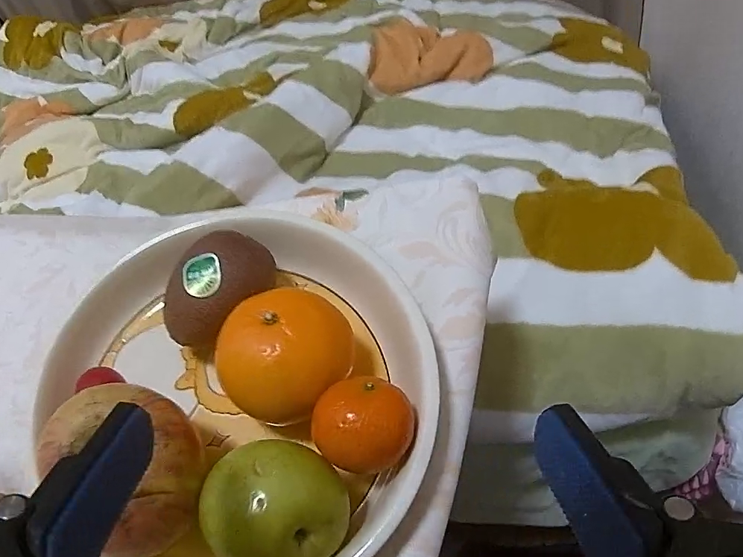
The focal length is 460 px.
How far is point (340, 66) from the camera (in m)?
0.643
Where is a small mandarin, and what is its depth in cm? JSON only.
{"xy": [364, 425], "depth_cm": 15.1}
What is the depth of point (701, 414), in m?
0.354
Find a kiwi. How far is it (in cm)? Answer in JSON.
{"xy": [219, 284], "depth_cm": 20.1}
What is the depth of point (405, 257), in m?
0.246
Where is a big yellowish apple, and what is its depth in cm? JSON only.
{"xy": [169, 452], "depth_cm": 14.6}
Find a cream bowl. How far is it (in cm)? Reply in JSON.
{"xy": [423, 337], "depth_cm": 18.3}
